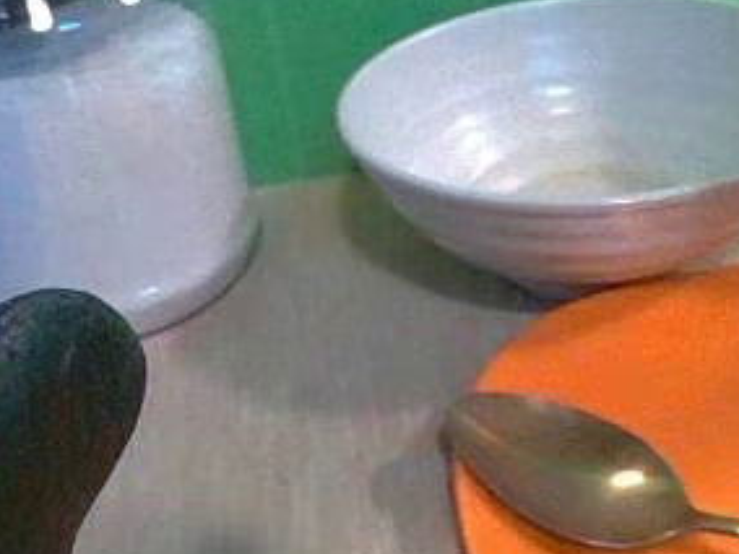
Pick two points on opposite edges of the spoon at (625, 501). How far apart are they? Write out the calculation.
Physical span ≈ 2.6 cm
Edge pixels: (605, 548), (649, 448)
Apparent span = sqrt((649 - 605)^2 + (548 - 448)^2) = 109 px
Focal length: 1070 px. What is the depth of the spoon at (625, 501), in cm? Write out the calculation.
Distance = focal length * physical span / apparent span = 1070 * 2.6 / 109 = 25.5 cm
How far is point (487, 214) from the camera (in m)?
0.283
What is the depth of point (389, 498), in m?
0.282
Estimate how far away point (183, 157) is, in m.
0.345
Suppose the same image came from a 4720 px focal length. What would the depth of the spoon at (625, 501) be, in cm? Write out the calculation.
Distance = focal length * physical span / apparent span = 4720 * 2.6 / 109 = 112.6 cm
